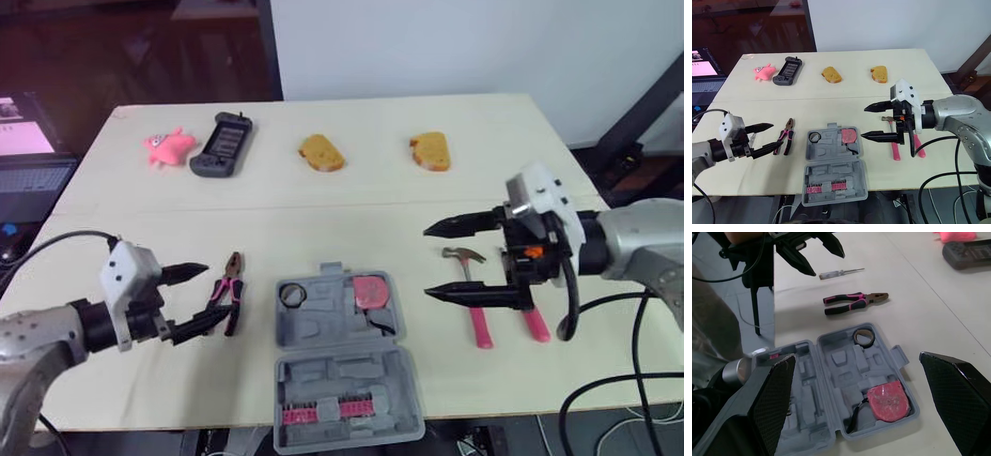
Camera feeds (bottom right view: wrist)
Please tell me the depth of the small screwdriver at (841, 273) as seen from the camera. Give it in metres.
0.506 metres.
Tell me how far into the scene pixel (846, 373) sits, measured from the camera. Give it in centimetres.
32.3 centimetres.
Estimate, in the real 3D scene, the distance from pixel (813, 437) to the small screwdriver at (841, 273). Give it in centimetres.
41.2 centimetres.
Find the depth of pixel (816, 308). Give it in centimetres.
43.8 centimetres.
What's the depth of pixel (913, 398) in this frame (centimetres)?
28.2 centimetres.
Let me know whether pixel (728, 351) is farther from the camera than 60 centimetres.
Yes.
